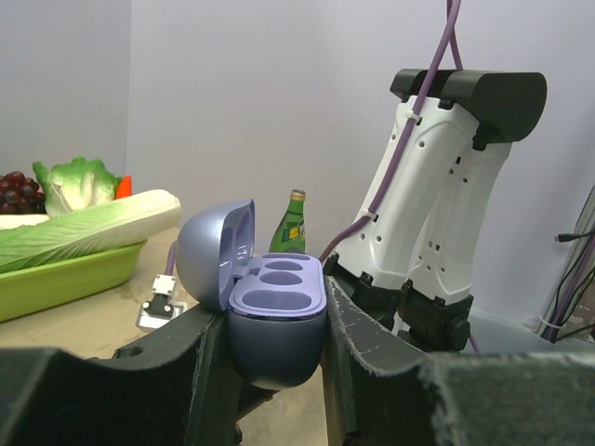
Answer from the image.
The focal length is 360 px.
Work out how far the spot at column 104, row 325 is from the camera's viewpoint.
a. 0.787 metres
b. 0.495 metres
b.

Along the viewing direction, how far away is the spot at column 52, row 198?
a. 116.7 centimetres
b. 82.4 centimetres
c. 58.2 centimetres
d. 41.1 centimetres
c.

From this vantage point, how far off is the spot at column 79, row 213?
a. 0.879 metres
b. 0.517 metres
b.

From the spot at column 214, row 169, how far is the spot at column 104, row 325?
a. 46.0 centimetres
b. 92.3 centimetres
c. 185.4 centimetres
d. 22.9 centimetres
a.

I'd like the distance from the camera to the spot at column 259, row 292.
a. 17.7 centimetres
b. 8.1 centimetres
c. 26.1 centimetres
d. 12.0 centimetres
d.

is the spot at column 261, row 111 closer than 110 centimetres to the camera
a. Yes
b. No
a.

